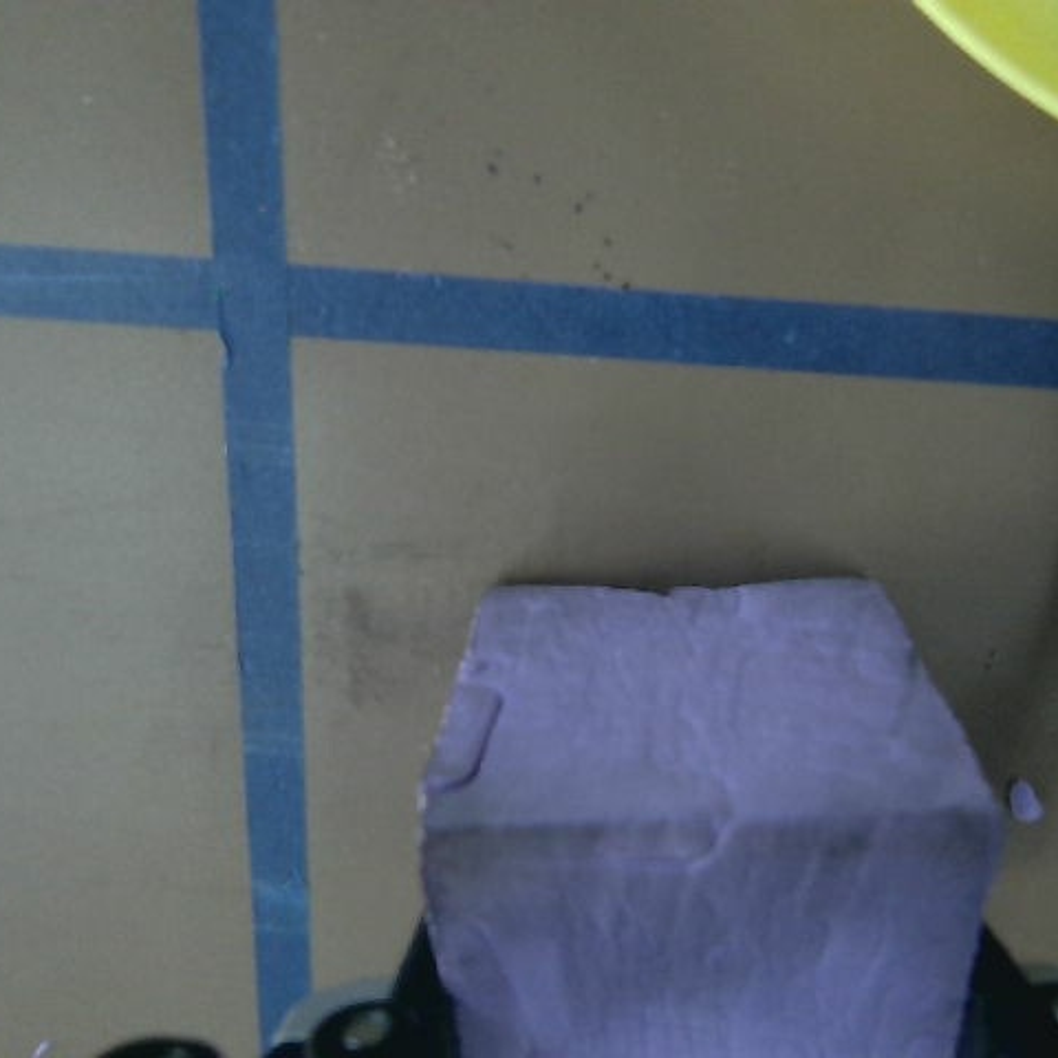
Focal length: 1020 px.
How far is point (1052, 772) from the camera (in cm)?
17.1
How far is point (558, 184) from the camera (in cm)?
13.8
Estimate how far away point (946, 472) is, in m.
0.152
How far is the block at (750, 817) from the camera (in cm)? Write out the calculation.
True size: about 6.3 cm
Edge pixels: (419, 817), (999, 817)
Size in pixels = 999 - 419 = 580 px
Distance from the camera = focal length * true size / size in pixels = 1020 * 6.3 / 580 = 11.1 cm
